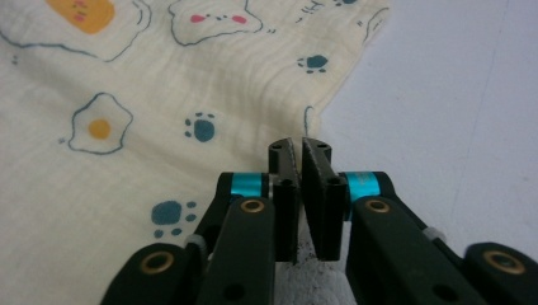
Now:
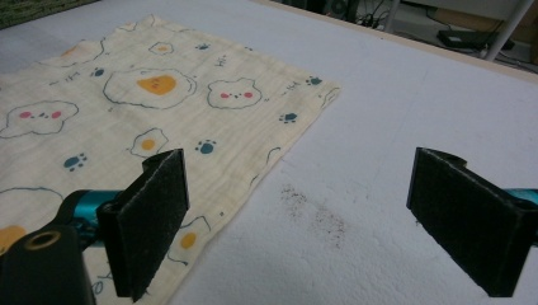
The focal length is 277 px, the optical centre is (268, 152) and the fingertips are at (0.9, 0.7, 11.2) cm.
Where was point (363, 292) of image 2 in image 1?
out of view
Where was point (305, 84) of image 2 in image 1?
[332, 4]
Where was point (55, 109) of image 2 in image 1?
out of view
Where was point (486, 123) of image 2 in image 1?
out of view
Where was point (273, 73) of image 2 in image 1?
out of view
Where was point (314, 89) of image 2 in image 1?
[349, 12]
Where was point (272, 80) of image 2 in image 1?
[276, 0]
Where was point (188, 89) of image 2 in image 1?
[137, 20]
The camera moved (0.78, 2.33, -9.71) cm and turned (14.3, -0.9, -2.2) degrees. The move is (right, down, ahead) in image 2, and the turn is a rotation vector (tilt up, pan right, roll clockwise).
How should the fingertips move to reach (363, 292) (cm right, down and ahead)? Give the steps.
Same point in image 1: out of view, so can't triangulate
Depth by eye ≈ 14.7 cm
Right of the camera = (x - centre x) · depth / focal length = (363 - 268) · 14.7 / 277 = 5.0 cm
Down from the camera = (y - centre y) · depth / focal length = (292 - 152) · 14.7 / 277 = 7.4 cm
Offset = (right, down, depth) - fingertips = (5.0, 7.4, 14.7) - (0.9, 0.7, 11.2) = (4.1, 6.7, 3.5) cm
Between the fingers? no
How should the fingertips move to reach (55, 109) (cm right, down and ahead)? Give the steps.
Same point in image 1: out of view, so can't triangulate
Depth by eye ≈ 24.2 cm
Right of the camera ≈ -18.9 cm
Down from the camera ≈ -3.7 cm
Offset = (right, down, depth) - fingertips = (-18.9, -3.7, 24.2) - (0.9, 0.7, 11.2) = (-19.8, -4.4, 13.0) cm
Between the fingers? no
